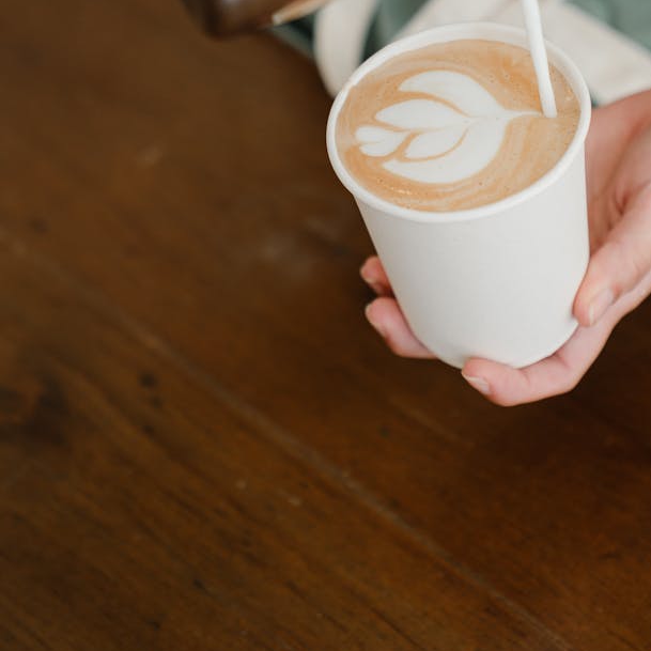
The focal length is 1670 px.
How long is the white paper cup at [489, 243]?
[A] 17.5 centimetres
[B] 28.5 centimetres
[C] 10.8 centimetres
C
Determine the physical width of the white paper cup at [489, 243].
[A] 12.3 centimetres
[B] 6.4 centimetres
B
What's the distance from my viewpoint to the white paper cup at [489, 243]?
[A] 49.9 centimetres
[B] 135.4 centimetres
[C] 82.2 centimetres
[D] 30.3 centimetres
A
